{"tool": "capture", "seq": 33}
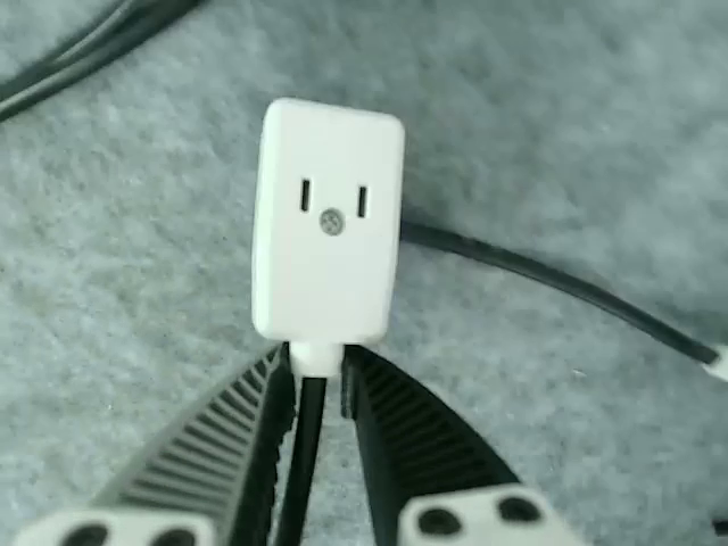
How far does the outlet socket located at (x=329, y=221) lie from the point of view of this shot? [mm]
103 mm
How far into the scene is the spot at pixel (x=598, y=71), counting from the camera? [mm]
129 mm
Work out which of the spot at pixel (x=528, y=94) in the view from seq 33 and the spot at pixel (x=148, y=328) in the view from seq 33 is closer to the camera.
the spot at pixel (x=528, y=94) in the view from seq 33
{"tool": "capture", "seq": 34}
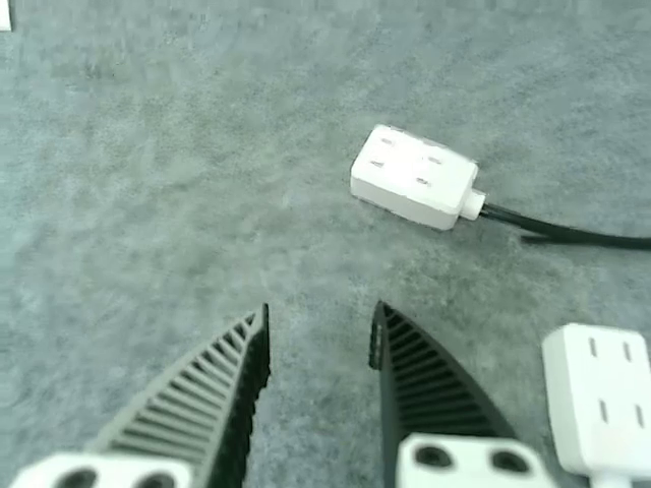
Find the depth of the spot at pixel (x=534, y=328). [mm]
184 mm
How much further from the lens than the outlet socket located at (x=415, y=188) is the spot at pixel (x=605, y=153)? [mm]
36 mm
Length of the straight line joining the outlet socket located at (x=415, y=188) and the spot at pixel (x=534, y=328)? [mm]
73 mm
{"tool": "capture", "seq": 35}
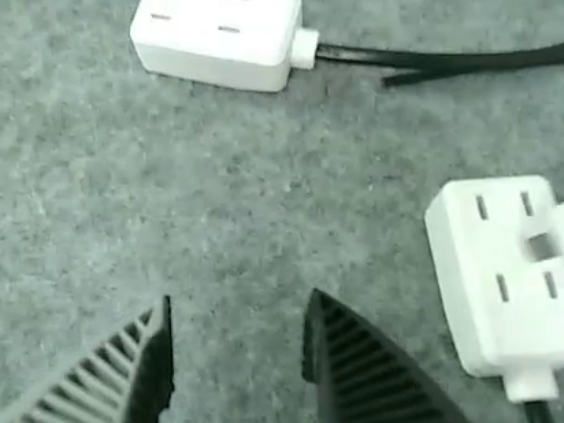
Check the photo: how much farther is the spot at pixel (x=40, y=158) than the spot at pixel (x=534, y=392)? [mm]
30 mm
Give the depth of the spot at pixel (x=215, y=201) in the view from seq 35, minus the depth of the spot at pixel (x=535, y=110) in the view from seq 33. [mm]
52 mm
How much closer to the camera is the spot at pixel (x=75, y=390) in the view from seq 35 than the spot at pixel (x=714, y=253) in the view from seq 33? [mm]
57 mm
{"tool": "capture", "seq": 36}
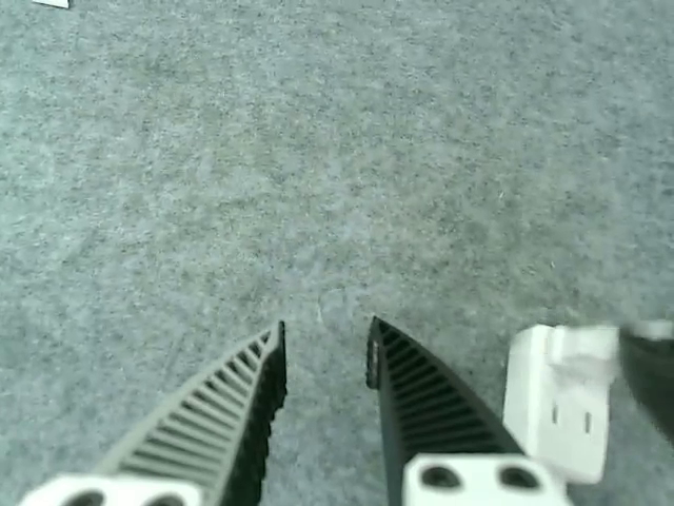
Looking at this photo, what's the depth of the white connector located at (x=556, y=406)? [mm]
157 mm
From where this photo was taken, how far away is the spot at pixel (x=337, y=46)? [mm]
249 mm
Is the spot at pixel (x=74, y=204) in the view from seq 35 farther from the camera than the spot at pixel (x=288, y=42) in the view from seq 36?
no
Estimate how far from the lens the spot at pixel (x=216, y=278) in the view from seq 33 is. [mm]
151 mm
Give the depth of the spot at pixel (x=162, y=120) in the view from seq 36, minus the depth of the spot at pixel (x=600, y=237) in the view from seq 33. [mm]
76 mm
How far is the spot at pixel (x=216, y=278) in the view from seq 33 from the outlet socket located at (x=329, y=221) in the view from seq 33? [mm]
61 mm
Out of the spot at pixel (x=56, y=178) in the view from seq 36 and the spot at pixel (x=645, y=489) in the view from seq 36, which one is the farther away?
the spot at pixel (x=56, y=178) in the view from seq 36
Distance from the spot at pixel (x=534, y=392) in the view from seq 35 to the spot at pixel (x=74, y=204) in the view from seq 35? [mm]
135 mm
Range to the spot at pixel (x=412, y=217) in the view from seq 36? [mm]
212 mm
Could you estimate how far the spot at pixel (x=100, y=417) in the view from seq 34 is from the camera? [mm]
166 mm
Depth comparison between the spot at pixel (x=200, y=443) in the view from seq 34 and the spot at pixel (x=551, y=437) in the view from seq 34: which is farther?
the spot at pixel (x=551, y=437) in the view from seq 34
